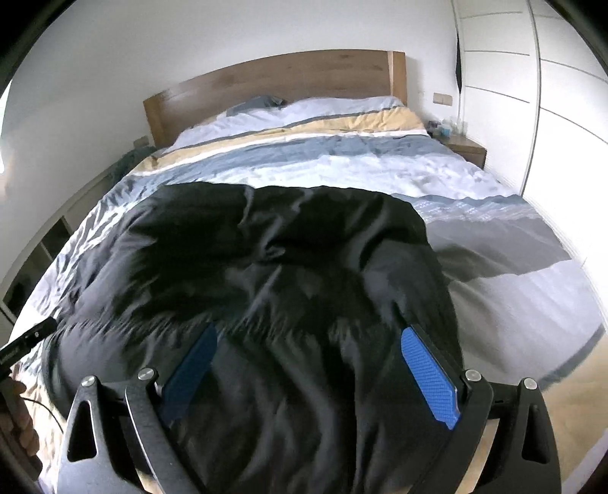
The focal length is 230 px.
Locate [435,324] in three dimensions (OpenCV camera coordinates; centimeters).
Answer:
(10.1, 5.3, 16.5)

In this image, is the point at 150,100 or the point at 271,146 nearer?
the point at 271,146

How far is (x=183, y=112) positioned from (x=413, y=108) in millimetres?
1659

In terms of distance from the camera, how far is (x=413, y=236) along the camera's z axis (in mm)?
231

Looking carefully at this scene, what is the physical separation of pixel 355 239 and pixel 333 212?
0.034 meters

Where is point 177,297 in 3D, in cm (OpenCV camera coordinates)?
(-10.2, 2.9, 15.7)

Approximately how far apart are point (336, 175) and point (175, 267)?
0.519 meters

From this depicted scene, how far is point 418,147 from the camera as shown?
2.567 feet

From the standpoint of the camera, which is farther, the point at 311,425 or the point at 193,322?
the point at 193,322

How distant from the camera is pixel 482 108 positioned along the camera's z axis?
1.014 metres

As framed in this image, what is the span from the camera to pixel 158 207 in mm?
195

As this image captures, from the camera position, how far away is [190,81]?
3.624 feet

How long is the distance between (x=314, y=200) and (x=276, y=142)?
87.0cm

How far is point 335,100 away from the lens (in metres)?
1.113

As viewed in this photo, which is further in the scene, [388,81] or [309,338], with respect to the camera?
[388,81]

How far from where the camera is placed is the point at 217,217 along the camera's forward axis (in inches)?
8.11

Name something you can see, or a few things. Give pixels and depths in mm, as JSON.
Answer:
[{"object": "wooden headboard", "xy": [289, 76], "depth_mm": 1158}, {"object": "nightstand", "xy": [466, 148], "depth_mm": 1152}]

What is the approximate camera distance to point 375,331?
154 millimetres
